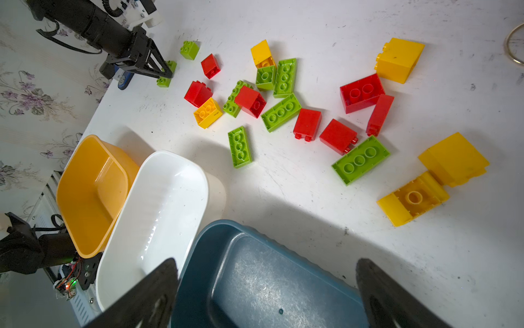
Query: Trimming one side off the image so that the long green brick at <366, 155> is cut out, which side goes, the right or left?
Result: right
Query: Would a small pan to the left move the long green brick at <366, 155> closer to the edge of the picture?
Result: yes
